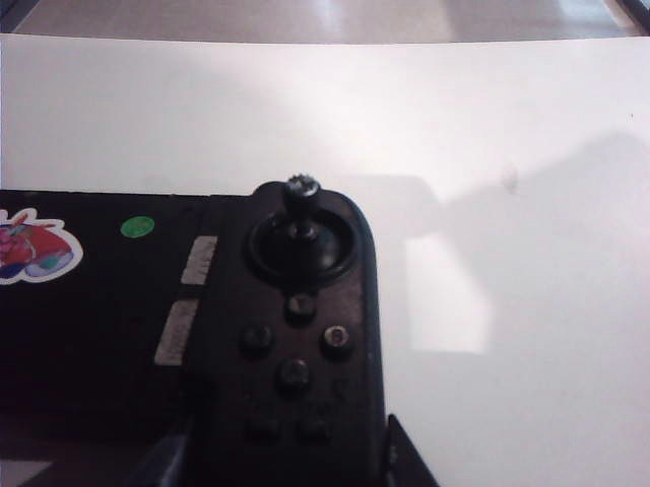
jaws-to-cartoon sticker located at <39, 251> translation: 8.1 centimetres left / 0.6 centimetres up / 5.5 centimetres forward
